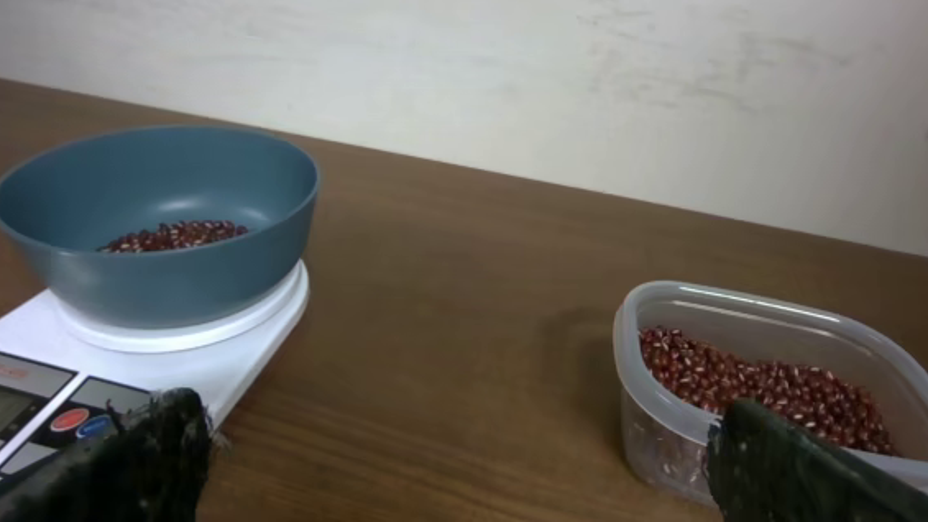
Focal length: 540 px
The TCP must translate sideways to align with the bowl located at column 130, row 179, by 23.4cm to the left.
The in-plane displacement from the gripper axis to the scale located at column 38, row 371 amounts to 22.9cm to the left and 11.7cm down.
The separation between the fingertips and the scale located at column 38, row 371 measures 29.8cm.
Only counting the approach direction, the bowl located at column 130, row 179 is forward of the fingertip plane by 27.3cm.
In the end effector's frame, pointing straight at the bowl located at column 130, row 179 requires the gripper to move down.
